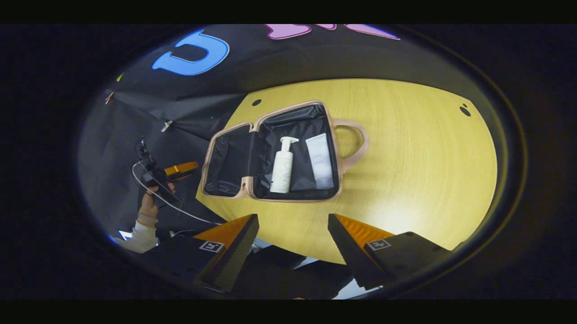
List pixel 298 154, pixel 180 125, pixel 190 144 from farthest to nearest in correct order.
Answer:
pixel 190 144, pixel 180 125, pixel 298 154

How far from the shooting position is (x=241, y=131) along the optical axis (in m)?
0.414

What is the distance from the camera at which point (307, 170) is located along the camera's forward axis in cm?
35.3

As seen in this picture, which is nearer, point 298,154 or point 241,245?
point 241,245

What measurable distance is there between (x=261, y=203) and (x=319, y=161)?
0.748 feet

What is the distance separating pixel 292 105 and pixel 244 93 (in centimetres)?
34.6

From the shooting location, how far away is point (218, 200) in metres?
0.509

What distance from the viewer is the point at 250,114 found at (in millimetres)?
545

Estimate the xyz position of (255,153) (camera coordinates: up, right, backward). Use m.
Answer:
(0.063, -0.095, -0.377)

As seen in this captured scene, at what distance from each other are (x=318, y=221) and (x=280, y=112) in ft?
1.179

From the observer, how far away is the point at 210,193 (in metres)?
0.411

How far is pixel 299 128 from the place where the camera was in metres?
0.393

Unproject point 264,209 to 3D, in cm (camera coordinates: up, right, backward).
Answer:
(-12.6, -7.3, -39.7)

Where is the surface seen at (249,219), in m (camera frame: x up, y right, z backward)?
(-0.056, -0.042, -0.133)

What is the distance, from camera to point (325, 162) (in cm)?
30.9

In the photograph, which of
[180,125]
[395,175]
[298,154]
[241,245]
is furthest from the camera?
[180,125]

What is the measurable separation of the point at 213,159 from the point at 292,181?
1.023 feet

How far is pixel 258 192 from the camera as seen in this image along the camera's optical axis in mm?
359

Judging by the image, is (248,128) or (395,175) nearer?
(395,175)

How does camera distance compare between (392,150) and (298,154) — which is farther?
(298,154)

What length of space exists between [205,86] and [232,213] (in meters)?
0.617

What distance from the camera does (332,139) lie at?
0.933ft

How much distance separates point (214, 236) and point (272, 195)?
24.8 cm
